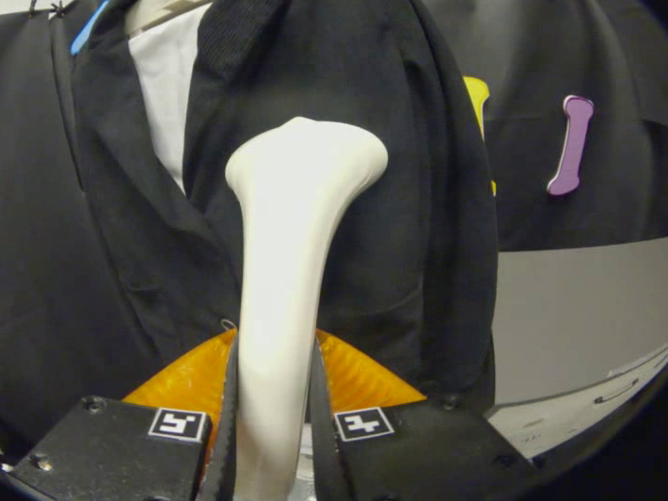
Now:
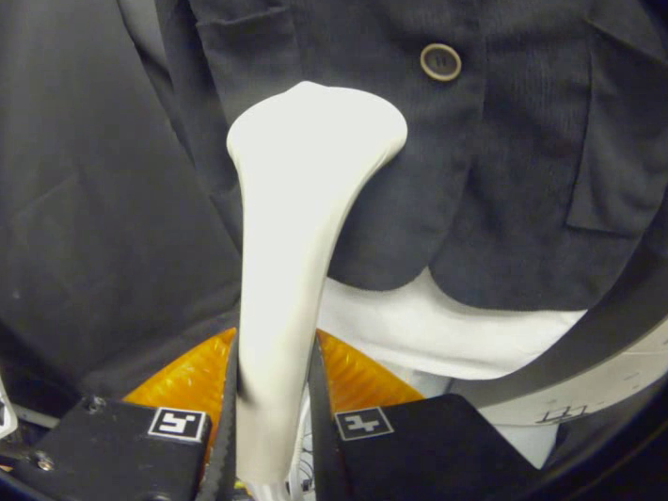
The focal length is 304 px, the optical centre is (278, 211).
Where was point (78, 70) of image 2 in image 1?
[43, 217]
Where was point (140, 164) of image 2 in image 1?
[96, 301]
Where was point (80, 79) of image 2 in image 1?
[45, 226]
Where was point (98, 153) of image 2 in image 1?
[62, 290]
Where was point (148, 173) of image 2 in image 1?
[103, 309]
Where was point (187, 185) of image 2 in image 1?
[136, 318]
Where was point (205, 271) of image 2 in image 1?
hidden
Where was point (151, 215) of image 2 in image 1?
[107, 342]
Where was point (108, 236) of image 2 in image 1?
[73, 356]
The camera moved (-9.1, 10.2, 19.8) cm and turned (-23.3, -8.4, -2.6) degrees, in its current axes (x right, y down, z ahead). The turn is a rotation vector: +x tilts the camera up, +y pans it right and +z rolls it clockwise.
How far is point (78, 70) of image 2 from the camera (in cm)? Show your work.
Match in image 1: (43, 217)
Lens distortion: too large to triangulate
Depth ≈ 57.5 cm
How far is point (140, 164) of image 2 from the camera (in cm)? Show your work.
Match in image 1: (96, 301)
Lens distortion: too large to triangulate
Depth ≈ 83.8 cm
